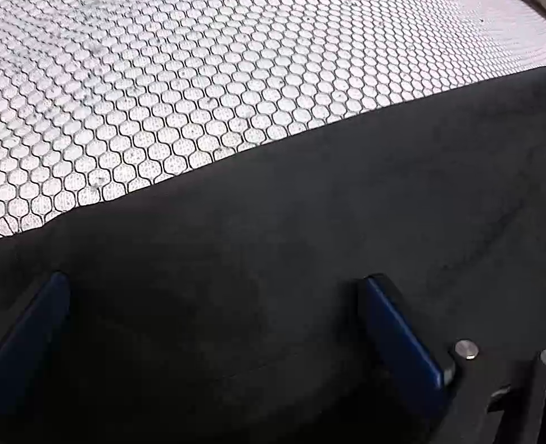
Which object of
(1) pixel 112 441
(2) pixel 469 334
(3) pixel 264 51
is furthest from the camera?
(3) pixel 264 51

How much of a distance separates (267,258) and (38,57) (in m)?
0.171

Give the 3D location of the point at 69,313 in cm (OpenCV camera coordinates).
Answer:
(-7.0, 3.5, 10.5)

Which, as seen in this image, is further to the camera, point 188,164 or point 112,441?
point 188,164

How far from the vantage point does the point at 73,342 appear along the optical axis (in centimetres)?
10.2

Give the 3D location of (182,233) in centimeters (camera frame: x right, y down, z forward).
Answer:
(-3.4, 0.5, 13.0)

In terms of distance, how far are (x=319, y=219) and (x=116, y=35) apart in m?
0.158

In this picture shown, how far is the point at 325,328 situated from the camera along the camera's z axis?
12.4 cm

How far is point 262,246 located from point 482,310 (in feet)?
0.361

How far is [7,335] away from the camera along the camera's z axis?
6.6 centimetres

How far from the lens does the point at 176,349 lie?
111 mm

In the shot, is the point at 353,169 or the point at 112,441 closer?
the point at 112,441

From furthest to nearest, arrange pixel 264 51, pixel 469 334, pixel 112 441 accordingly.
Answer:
pixel 264 51 → pixel 469 334 → pixel 112 441

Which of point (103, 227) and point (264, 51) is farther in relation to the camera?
point (264, 51)

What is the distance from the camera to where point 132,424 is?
0.316 ft

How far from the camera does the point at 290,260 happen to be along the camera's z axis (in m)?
0.134

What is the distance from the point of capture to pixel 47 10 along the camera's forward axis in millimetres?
169

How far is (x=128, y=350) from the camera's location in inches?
4.21

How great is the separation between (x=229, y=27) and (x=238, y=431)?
21.4 centimetres

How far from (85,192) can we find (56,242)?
0.025 meters

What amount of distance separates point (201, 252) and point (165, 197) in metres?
0.028

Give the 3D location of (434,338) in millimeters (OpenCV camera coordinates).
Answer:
(45, 33, 84)

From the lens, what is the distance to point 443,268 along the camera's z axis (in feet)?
0.482
